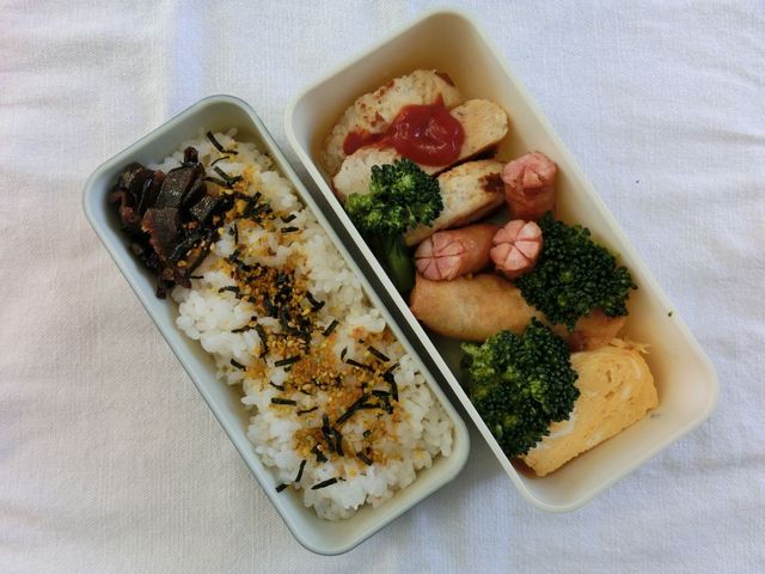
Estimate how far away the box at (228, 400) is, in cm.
22.7
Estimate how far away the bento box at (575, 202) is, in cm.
22.5
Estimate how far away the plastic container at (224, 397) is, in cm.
22.7
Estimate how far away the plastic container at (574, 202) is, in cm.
22.5
